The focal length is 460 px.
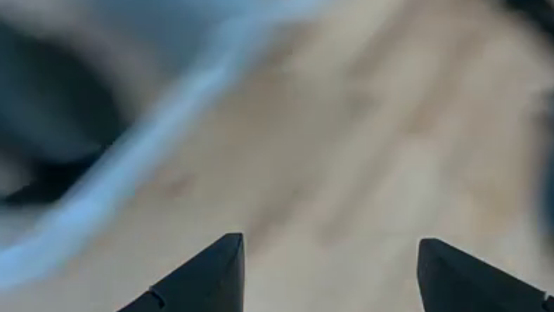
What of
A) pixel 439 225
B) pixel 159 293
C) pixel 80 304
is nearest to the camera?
pixel 159 293

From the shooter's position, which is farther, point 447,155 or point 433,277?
point 447,155

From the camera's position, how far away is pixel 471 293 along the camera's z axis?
78mm

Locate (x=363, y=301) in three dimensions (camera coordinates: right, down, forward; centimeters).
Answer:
(7.6, 12.7, 38.9)

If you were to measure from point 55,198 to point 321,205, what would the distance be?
216mm

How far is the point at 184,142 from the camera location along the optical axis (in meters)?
0.388

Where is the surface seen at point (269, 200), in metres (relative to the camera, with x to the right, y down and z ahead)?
(-0.006, 0.039, 0.395)

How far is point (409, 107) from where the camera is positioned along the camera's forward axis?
511 millimetres

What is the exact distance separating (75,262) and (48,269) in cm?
1.7

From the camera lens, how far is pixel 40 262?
1.021 ft

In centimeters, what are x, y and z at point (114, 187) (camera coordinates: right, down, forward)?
(-12.3, 2.4, 35.1)

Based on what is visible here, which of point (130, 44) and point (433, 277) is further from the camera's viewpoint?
point (130, 44)

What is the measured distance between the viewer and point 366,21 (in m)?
0.542

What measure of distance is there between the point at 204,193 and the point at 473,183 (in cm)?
30.6

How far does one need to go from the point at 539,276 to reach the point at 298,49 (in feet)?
1.180

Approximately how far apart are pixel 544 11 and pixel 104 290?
0.651m

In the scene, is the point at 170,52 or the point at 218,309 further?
the point at 170,52

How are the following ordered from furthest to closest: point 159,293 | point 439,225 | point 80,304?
point 439,225 → point 80,304 → point 159,293

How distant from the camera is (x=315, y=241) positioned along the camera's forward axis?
39.5 centimetres

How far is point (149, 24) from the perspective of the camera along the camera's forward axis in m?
0.421

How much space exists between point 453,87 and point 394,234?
226 millimetres

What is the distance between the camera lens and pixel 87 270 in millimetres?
319

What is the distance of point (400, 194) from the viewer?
0.453 m
